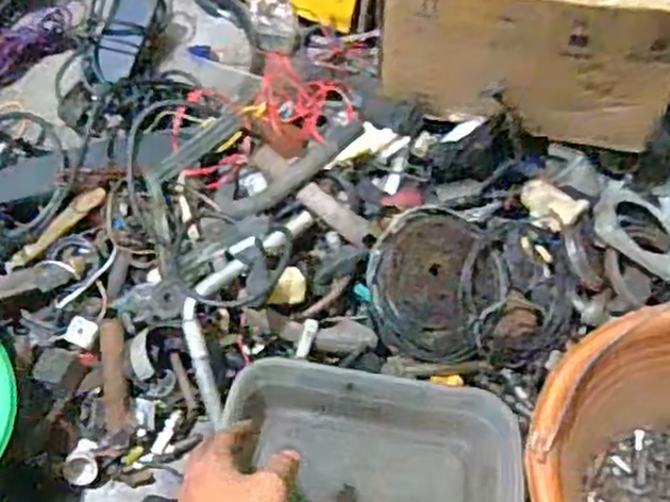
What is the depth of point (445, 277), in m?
0.68
